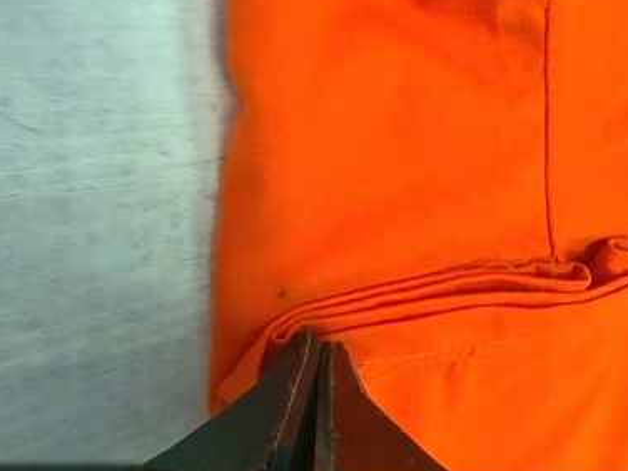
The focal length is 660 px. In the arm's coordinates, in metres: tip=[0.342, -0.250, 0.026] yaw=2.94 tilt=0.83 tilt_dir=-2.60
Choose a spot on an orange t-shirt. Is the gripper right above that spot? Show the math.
Orange t-shirt: pixel (498, 70)
Going straight down, the gripper lands at: (298, 343)
Error right in the image ~ 0.061 m
Error up in the image ~ 0.060 m
Image right, in the arm's axes = (cos(yaw), sin(yaw)) = (cos(2.94), sin(2.94)) = (-0.980, 0.200)
Image up, in the arm's axes = (-sin(yaw), cos(yaw)) = (-0.200, -0.980)
Move = error right * image right + error up * image up = 0.061 * (-0.980, 0.200) + 0.060 * (-0.200, -0.980) = (-0.072, -0.047) m
New position = tip + move = (0.342, -0.250) + (-0.072, -0.047) = (0.270, -0.297) m
Distance to move = sqrt((-0.072)**2 + (-0.047)**2) = 0.086 m
Lined up (within 0.02 m)? 0.086 >= 0.02, so no
